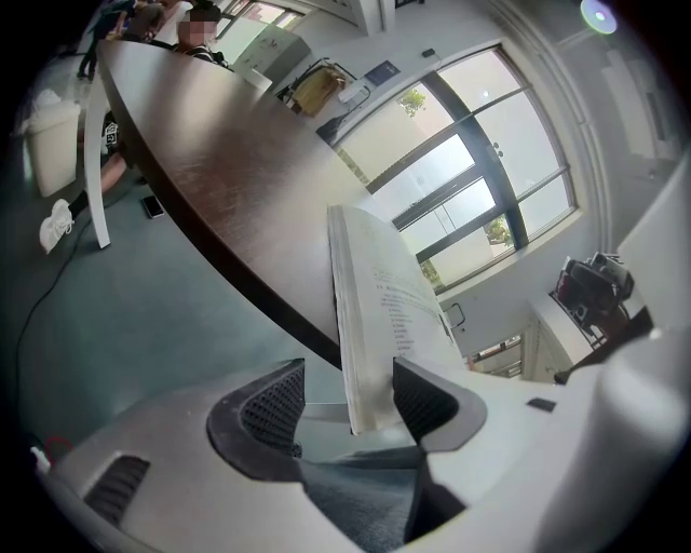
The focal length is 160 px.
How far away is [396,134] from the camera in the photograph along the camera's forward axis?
208.2 cm

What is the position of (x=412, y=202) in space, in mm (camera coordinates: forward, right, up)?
(2582, 1111, 1328)

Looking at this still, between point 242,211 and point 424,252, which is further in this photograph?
point 424,252

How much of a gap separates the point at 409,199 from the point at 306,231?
2964mm

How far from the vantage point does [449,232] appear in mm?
2677

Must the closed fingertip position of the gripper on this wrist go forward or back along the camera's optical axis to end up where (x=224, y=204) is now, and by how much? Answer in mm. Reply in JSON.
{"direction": "back", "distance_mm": 22}

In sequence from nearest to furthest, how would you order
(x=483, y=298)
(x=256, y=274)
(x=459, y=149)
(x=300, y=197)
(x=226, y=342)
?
1. (x=256, y=274)
2. (x=300, y=197)
3. (x=226, y=342)
4. (x=459, y=149)
5. (x=483, y=298)

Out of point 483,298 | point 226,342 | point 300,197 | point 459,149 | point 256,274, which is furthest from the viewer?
point 483,298

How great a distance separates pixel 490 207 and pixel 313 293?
3.573 meters

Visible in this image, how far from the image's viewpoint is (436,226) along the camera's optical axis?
268.2cm

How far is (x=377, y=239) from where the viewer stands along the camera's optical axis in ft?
0.700

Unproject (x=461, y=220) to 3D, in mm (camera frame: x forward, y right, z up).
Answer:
(2517, 2027, 1048)

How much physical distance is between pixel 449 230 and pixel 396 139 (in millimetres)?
1819

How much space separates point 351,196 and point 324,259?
29.4 centimetres

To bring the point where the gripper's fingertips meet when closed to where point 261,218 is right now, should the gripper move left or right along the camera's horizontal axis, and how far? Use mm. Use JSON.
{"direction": "left", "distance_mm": 73}

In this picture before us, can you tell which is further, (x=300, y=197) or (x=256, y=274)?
(x=300, y=197)

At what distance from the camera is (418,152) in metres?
2.137

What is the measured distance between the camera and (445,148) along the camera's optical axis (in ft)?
6.573

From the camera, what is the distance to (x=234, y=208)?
0.310 feet

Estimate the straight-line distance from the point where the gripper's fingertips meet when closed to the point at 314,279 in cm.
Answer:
6.6

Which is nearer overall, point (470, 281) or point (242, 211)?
point (242, 211)

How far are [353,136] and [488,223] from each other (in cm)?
283.6

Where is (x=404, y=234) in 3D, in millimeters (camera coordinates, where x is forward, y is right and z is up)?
(2901, 1031, 820)

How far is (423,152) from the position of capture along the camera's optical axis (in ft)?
6.949

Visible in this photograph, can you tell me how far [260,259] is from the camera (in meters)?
0.095

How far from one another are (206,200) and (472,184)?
3401 mm

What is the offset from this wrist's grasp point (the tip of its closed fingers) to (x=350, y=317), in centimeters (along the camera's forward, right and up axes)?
(2.1, -0.7, 2.2)
